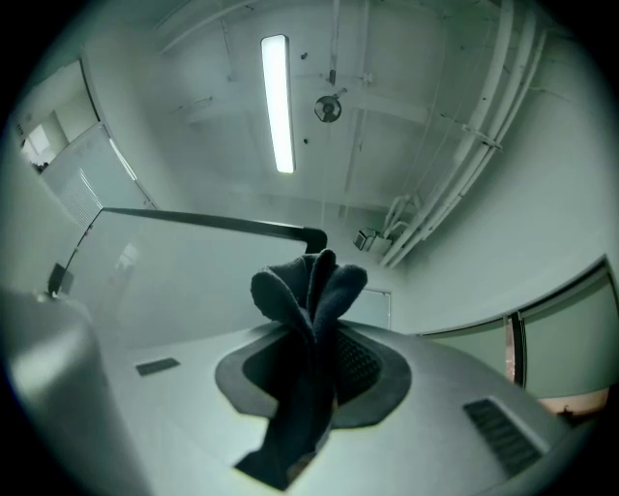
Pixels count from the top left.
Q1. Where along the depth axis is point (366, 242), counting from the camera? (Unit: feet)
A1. 7.6

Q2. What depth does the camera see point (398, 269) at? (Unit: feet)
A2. 7.2

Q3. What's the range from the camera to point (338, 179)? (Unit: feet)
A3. 7.1

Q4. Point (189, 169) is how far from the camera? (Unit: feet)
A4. 6.0

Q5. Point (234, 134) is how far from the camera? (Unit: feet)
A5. 5.7

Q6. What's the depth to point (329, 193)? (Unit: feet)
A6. 7.9

